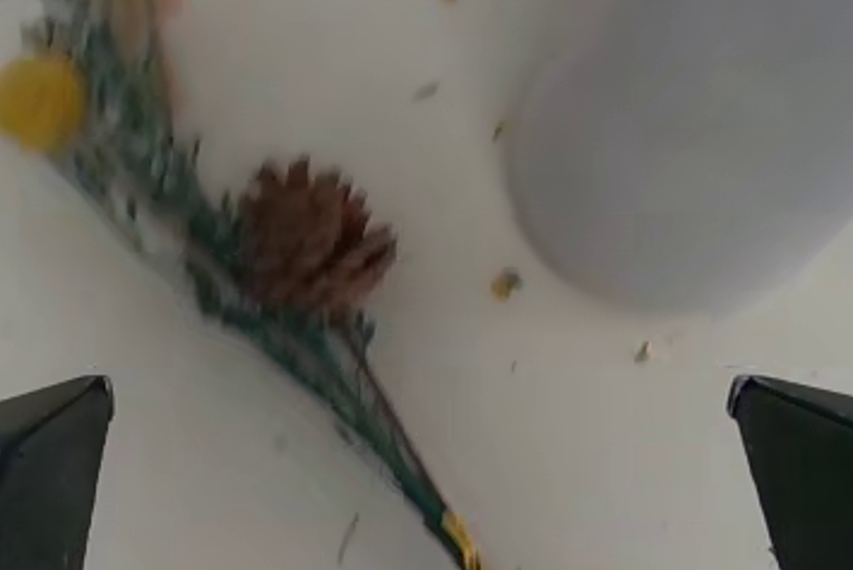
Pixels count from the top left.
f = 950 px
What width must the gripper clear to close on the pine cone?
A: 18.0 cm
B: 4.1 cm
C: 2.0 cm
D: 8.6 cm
B: 4.1 cm
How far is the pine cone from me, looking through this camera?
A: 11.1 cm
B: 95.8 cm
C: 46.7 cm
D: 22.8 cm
D: 22.8 cm
